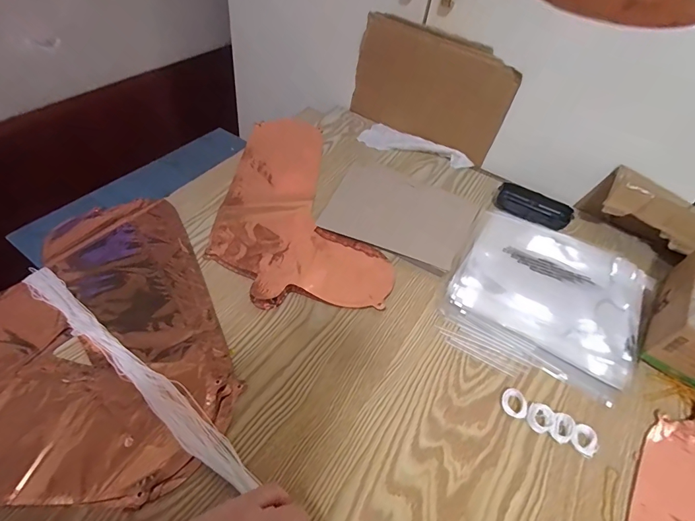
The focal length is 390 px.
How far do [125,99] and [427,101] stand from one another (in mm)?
657

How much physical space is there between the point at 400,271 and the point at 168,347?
30.1cm

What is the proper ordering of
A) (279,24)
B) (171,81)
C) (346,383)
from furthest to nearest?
(279,24), (171,81), (346,383)

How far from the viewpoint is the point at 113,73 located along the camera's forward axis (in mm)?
1028

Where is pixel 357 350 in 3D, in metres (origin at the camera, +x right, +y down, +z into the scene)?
(0.010, 0.102, 0.441)

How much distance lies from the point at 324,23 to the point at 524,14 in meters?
0.764

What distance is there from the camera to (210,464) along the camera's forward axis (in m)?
0.338

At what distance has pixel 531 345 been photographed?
0.481m

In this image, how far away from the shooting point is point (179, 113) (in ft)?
3.172

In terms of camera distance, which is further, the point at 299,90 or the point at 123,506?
the point at 299,90

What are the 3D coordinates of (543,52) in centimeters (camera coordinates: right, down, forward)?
(30.6, -32.9, 64.6)

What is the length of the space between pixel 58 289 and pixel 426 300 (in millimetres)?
439

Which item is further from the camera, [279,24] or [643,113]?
[279,24]

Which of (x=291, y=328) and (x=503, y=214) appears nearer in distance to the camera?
(x=291, y=328)

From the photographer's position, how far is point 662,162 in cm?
64.8

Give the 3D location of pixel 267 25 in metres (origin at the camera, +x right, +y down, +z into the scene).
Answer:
(-0.226, -0.656, 1.074)

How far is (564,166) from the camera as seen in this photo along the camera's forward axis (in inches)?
28.48

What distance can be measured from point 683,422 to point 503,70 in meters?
0.509

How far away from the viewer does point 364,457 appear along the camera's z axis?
1.202 ft

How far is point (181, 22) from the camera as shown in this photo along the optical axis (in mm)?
1089

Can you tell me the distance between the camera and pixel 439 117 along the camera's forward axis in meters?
0.708

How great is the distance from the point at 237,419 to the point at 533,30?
69.7 cm

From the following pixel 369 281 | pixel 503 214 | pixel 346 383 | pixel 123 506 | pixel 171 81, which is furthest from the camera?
pixel 171 81
